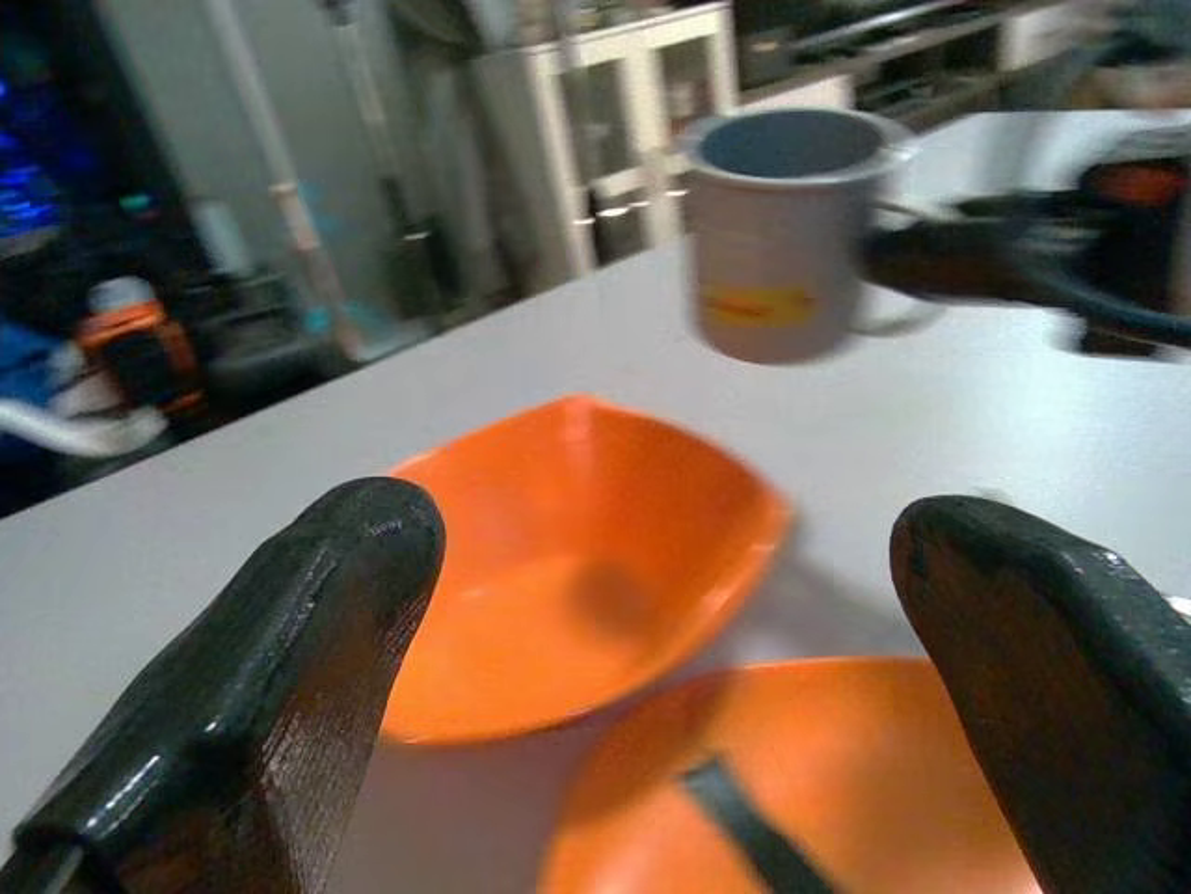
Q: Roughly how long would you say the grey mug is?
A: around 10.3 centimetres
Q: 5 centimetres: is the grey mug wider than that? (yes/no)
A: yes
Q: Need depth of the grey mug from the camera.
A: around 26.5 centimetres
